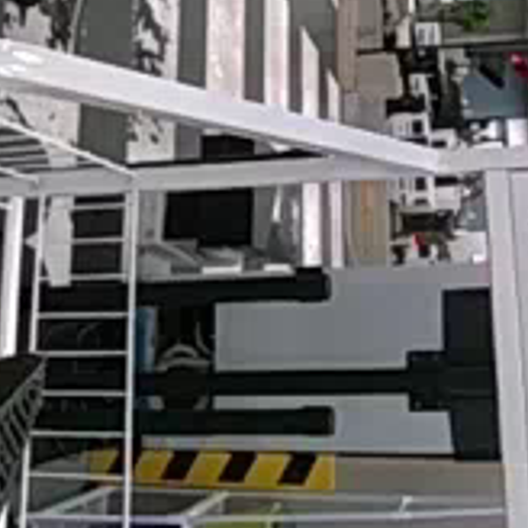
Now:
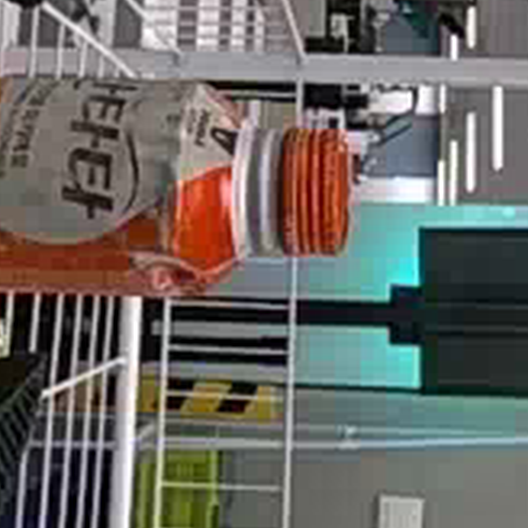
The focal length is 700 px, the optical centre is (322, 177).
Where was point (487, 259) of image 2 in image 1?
hidden
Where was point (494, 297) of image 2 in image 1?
hidden
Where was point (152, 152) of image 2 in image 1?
out of view
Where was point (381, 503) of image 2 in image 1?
out of view
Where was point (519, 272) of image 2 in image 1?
out of view
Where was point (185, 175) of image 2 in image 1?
out of view
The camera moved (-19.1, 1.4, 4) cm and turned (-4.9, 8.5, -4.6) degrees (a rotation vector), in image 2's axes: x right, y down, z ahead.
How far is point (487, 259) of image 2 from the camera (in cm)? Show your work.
In image 1: hidden, so can't triangulate
Estimated depth ≈ 136.5 cm
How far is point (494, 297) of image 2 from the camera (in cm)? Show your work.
In image 1: hidden, so can't triangulate
Estimated depth ≈ 134.5 cm
